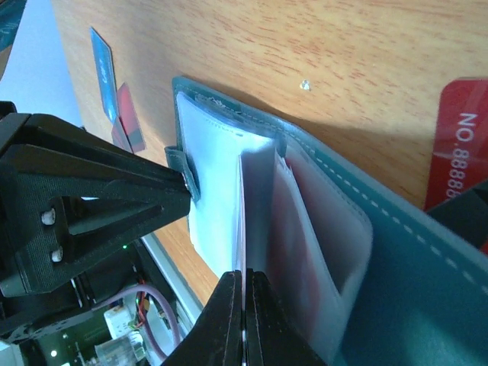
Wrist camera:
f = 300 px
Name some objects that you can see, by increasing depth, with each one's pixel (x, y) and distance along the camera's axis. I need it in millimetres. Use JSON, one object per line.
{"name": "red card", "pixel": [459, 162], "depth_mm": 60}
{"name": "teal leather wallet", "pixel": [421, 298], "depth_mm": 70}
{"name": "red card", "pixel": [129, 120], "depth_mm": 253}
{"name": "blue card", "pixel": [101, 50], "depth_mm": 254}

